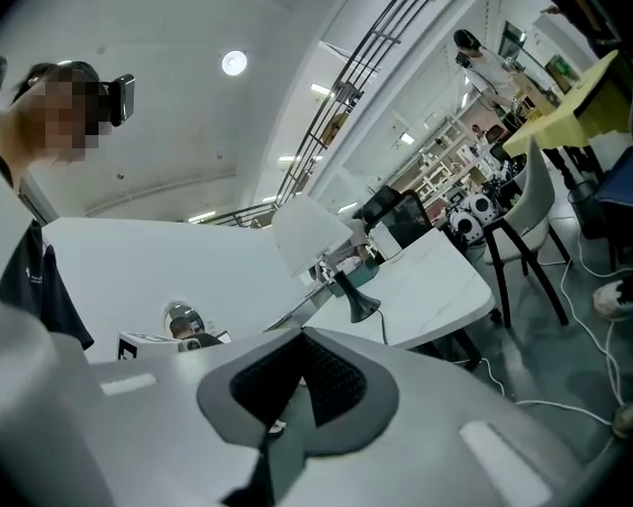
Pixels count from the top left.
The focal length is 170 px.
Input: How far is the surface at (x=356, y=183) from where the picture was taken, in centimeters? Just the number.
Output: 310.3
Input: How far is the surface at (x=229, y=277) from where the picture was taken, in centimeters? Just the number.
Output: 208.0
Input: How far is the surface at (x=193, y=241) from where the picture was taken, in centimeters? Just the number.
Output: 198.9
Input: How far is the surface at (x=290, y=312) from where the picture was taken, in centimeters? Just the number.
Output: 168.1
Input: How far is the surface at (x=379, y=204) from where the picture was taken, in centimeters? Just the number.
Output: 127.7
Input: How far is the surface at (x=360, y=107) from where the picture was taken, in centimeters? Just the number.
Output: 229.8
